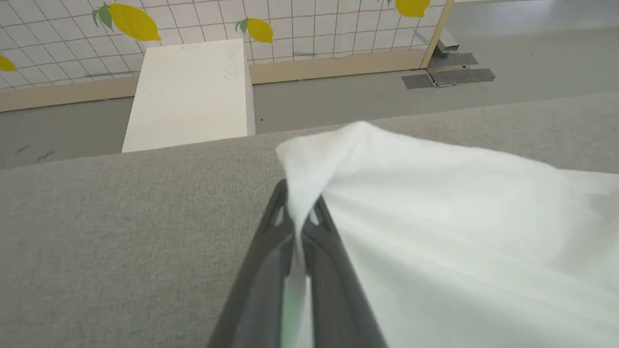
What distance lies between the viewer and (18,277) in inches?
6.93

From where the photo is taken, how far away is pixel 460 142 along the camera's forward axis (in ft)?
0.819

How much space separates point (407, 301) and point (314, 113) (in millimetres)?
632

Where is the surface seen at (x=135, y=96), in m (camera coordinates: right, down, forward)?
(-0.348, -0.156, 0.564)

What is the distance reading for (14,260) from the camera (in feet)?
0.599

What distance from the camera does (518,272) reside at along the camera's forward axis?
16.8cm

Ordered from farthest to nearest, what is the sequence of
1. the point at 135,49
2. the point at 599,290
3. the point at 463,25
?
the point at 463,25 → the point at 135,49 → the point at 599,290

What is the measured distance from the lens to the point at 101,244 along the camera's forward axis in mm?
190

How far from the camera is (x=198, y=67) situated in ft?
1.997

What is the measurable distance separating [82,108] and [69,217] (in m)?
0.705

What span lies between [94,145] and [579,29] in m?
1.461

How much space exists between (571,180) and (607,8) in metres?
1.234

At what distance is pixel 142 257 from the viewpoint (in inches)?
7.32

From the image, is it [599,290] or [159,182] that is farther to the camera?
[159,182]

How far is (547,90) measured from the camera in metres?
0.815

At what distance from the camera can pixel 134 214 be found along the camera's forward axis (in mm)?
205

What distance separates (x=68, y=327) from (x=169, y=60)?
0.598 metres

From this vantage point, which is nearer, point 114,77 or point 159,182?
point 159,182

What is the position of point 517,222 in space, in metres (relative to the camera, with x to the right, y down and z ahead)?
(0.129, 0.030, 0.192)

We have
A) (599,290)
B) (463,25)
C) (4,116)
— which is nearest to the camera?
(599,290)

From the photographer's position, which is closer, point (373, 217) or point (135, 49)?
point (373, 217)

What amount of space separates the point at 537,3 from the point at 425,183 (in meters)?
1.112

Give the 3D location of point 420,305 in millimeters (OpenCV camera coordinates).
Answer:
(57, 69, 160)
